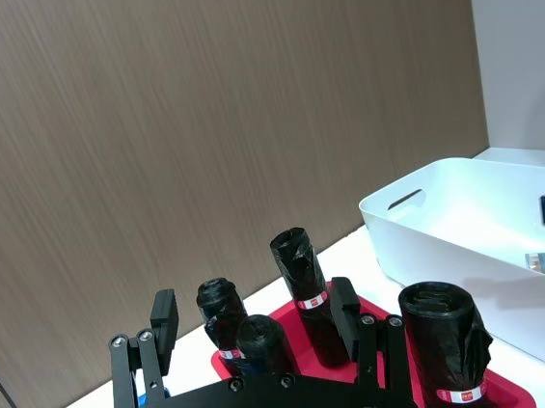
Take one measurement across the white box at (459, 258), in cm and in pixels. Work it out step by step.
Physical span ≈ 19.3 cm
Endpoints: (378, 258), (525, 258)
Apparent span = 525 − 378 = 147 px
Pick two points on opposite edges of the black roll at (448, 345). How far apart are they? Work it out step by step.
Physical span ≈ 5.3 cm
Endpoints: (413, 355), (489, 335)
Apparent span = √((489 − 413)² + (355 − 335)²) = 79 px
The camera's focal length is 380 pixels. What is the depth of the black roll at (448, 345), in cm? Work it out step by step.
Depth = focal length × physical span / apparent span = 380 × 5.3 / 79 = 25.5 cm
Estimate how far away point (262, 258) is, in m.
0.628
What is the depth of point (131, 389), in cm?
14.3
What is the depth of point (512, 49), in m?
0.734
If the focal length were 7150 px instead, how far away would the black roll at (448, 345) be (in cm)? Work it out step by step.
Depth = focal length × physical span / apparent span = 7150 × 5.3 / 79 = 479.7 cm
